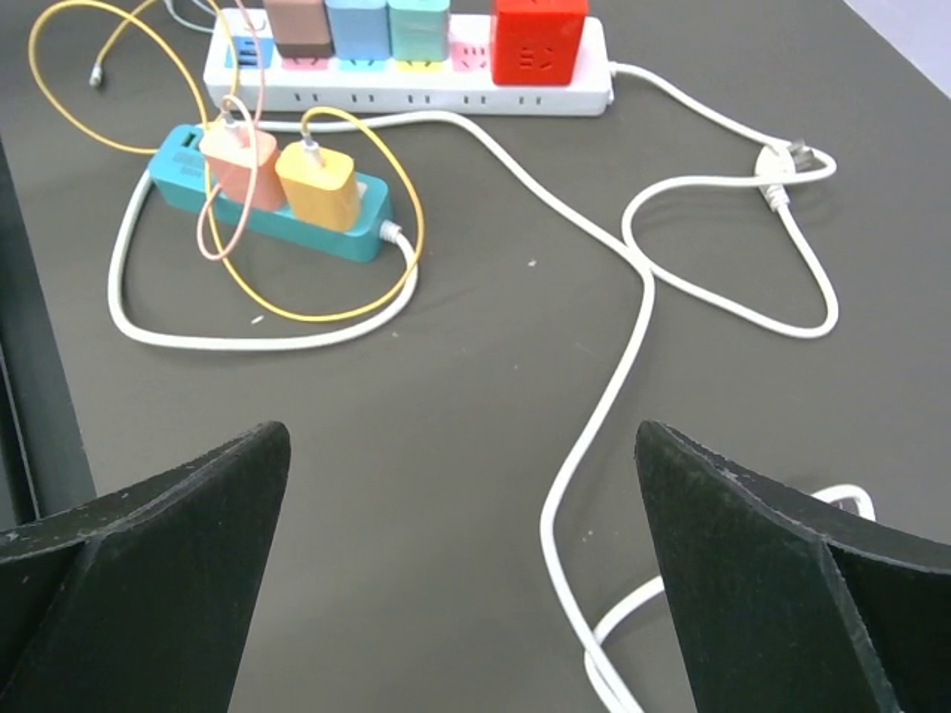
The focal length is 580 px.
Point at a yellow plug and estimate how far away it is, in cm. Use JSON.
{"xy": [318, 177], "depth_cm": 33.2}
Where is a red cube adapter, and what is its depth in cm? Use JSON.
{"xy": [537, 33], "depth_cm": 38.8}
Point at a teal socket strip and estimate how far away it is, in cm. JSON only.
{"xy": [176, 170], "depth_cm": 38.2}
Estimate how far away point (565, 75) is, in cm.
41.9
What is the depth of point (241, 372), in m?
0.361
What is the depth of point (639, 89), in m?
0.471
